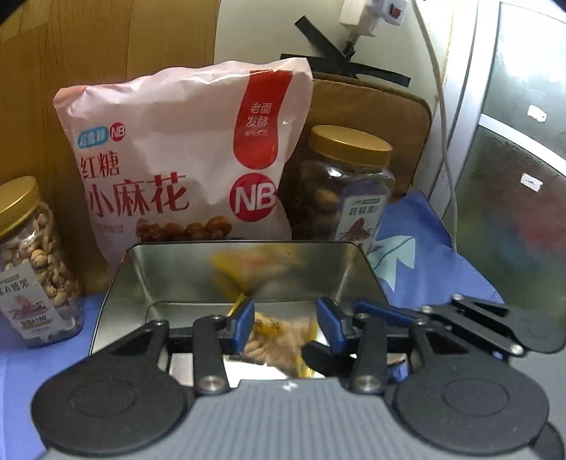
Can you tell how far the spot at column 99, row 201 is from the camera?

18.3 cm

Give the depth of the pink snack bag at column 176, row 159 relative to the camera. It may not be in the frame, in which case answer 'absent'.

18.8 cm

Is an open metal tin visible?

yes

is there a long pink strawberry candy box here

no

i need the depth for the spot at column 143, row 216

19.7 cm

